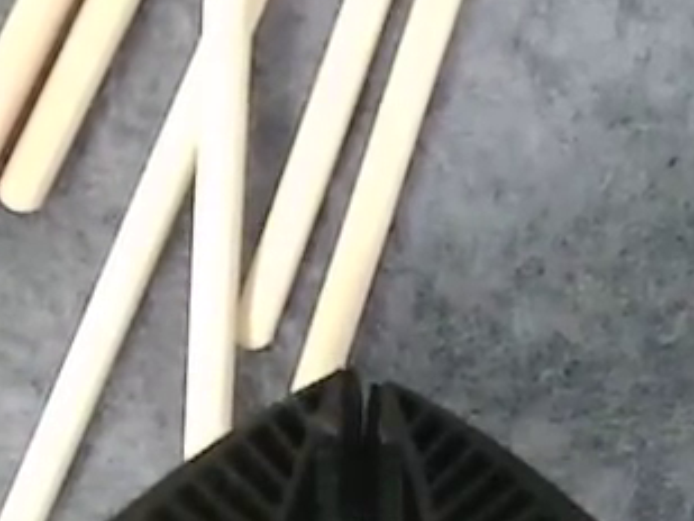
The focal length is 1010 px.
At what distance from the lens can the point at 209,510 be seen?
0.10m

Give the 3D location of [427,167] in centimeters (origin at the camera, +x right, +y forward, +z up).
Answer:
(1.1, 13.4, 1.2)

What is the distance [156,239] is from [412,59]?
0.04 meters

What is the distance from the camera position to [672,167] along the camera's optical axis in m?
0.13

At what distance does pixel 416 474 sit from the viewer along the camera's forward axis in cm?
10.8

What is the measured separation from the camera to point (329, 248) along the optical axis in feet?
0.45

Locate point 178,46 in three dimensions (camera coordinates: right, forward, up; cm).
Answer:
(-2.2, 13.2, 2.8)

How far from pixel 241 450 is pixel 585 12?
71 mm

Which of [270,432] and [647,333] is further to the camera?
[647,333]

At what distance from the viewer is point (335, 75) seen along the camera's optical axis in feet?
0.42

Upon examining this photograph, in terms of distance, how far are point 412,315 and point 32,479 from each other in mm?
54

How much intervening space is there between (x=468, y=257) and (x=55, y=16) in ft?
0.20

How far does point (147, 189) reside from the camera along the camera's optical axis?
0.13 meters

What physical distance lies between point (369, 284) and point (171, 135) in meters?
0.03

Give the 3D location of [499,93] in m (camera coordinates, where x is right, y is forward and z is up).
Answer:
(0.020, 0.132, 0.022)

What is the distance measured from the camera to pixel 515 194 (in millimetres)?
134

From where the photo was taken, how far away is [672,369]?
0.14 metres

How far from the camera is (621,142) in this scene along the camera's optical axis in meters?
0.13

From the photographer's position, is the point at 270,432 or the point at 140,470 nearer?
the point at 270,432
